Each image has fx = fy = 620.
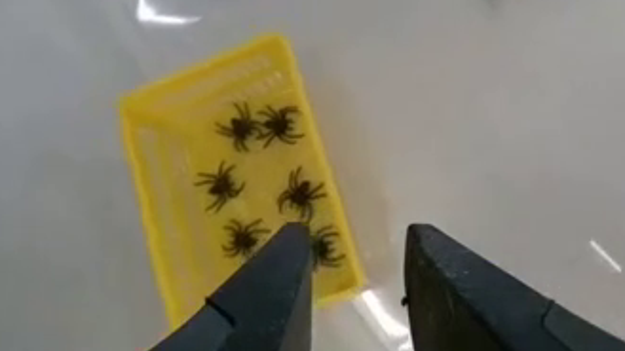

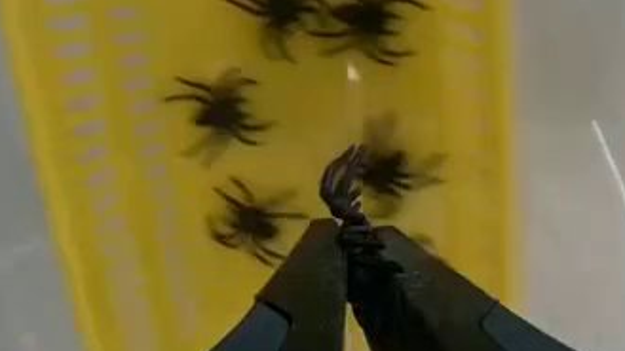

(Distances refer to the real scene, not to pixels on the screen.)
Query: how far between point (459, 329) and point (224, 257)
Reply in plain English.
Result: Estimated: 5.9 inches.
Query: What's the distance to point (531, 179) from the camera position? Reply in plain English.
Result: I'd say 7.5 inches.
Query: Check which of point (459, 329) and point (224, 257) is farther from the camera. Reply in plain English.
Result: Probably point (224, 257).
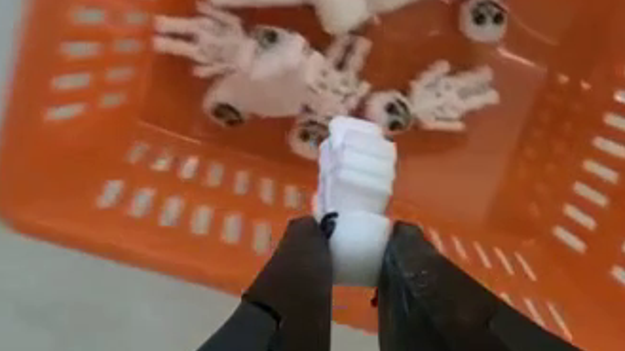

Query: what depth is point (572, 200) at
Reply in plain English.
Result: Close to 6.9 inches.
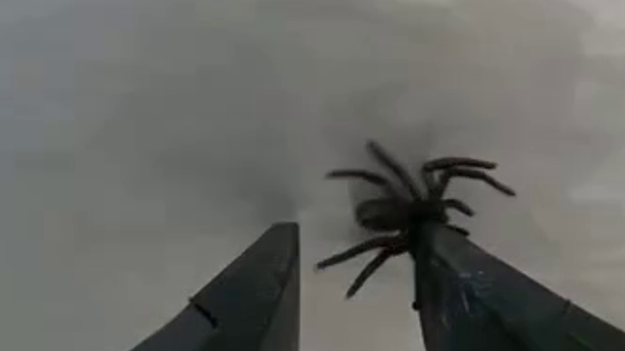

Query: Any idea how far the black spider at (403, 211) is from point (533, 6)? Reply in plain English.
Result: The distance is about 1.6 inches.
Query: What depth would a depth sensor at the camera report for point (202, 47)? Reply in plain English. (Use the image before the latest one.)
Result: That's 6.1 inches.
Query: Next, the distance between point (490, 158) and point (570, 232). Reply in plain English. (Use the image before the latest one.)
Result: Close to 1.2 inches.
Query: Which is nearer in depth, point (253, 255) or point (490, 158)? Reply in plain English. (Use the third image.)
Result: Point (253, 255) is closer.
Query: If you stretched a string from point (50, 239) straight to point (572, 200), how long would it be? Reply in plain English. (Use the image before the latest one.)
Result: About 5.4 inches apart.
